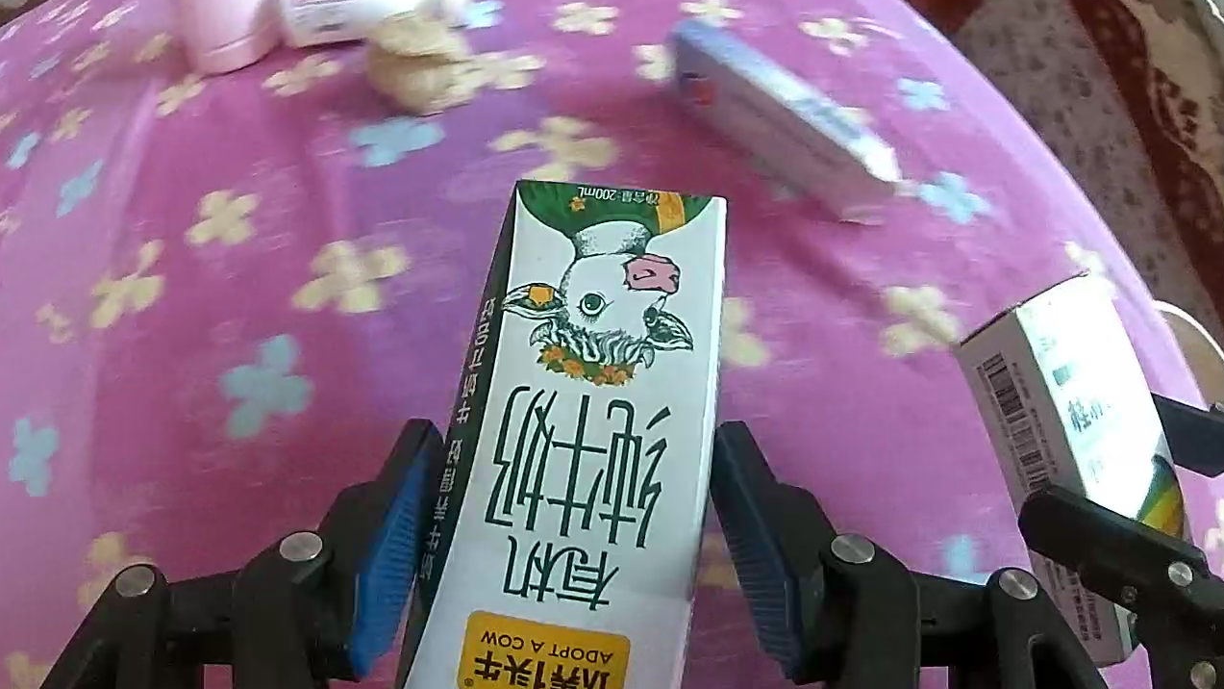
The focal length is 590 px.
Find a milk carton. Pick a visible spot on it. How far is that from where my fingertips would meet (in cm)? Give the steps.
Where the fingertips would meet: pixel (575, 449), depth ≈ 13.1 cm
Milk carton: pixel (573, 484), depth ≈ 9.5 cm
Forward = object depth - fingertip depth = 9.5 - 13.1 = -3.6 cm
Right of the fingertips ≈ 0.0 cm
Down from the fingertips ≈ -0.3 cm
Distance = sqrt(forward^2 + right^2 + down^2) = sqrt((-3.6)^2 + 0.0^2 + (-0.3)^2) = 3.6 cm
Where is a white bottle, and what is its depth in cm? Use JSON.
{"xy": [372, 2], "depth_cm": 28.5}
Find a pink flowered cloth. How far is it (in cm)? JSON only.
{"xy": [102, 203], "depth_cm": 24.4}
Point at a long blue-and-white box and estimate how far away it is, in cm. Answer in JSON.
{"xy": [786, 127], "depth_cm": 22.9}
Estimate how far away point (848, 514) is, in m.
0.17
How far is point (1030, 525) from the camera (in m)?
0.10
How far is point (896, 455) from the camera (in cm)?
18.3
